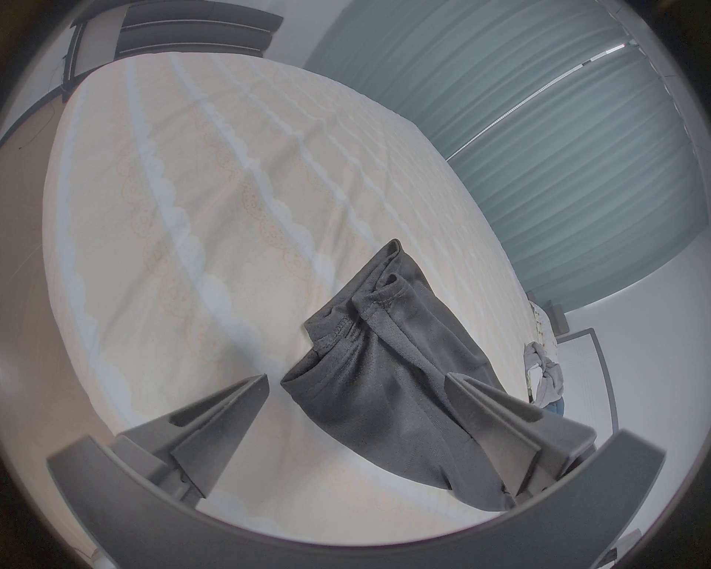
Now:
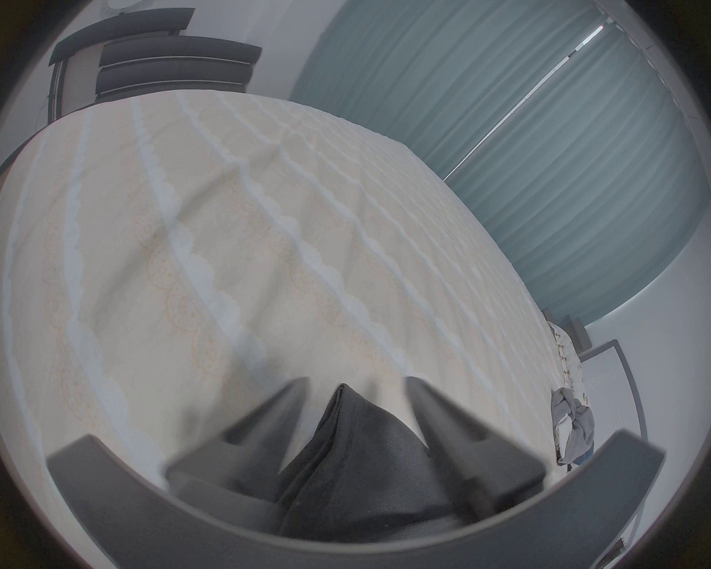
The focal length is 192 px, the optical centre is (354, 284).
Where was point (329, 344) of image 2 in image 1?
[382, 221]
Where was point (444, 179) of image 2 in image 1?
[447, 159]
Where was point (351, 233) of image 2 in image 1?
[385, 177]
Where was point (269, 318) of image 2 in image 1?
[355, 201]
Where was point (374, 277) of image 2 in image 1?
[399, 202]
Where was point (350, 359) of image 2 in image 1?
[391, 231]
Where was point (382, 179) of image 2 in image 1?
[399, 150]
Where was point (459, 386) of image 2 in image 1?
[448, 277]
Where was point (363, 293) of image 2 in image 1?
[394, 207]
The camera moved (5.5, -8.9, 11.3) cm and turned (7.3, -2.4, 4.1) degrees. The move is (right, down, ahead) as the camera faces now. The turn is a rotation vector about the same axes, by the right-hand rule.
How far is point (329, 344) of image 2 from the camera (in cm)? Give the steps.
In image 1: (382, 221)
Lens distortion: small
Corrected for the turn = (382, 221) rotated by (-7.3, 2.4, -4.1) degrees = (386, 245)
Parallax in y = 245 - 344 = -99 px
Pixels from centre = 245 - 284 = -39 px
Depth = (focal length × move down - pixels from centre × move ahead) / parallax = (192 × (-8.9) - (-39) × 11.3) / (-99) = (-1708.8 - (-440.7)) / (-99) = -1268.1 / (-99) = 12.8 cm
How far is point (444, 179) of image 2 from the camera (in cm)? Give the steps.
In image 1: (447, 159)
Lens distortion: too large to triangulate
Depth ≈ 114.7 cm
